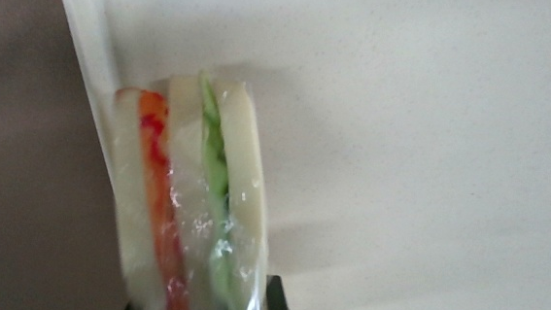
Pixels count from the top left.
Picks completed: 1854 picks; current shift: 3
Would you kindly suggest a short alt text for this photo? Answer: Layered sandwich in clear wrap on a white tray
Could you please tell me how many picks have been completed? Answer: 1854 picks have been completed.
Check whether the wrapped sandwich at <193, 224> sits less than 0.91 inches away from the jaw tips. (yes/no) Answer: No.
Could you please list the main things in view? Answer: Wrapped sandwich, white tray, brownish-grey surface
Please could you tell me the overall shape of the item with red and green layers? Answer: It is a roughly rectangular block, longer than it is wide.
